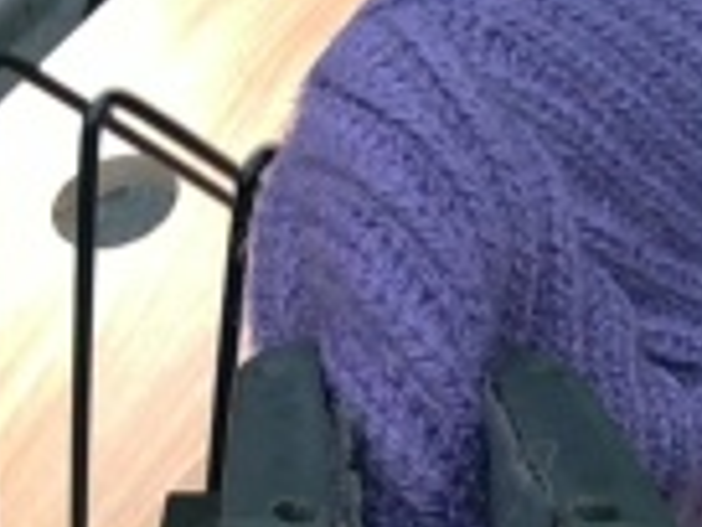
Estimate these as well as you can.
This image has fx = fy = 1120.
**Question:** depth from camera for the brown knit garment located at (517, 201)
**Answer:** I don't see a brown knit garment.

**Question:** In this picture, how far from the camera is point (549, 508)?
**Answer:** Point (549, 508) sits about 7.7cm away.

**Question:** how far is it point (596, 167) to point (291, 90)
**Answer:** Just about 35.2cm.

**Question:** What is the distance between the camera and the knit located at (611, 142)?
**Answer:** It's roughly 10.7cm from the lens.

